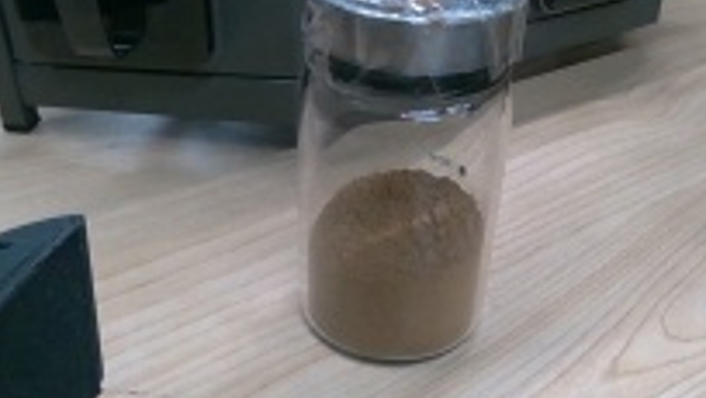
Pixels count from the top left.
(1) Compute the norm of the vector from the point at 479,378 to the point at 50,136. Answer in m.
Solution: 0.243 m
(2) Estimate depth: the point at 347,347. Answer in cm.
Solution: 23.1 cm
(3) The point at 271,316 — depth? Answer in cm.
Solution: 25.2 cm
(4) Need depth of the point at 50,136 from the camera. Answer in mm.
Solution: 363 mm
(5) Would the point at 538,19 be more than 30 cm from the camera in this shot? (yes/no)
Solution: Yes
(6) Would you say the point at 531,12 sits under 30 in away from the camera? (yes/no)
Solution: Yes
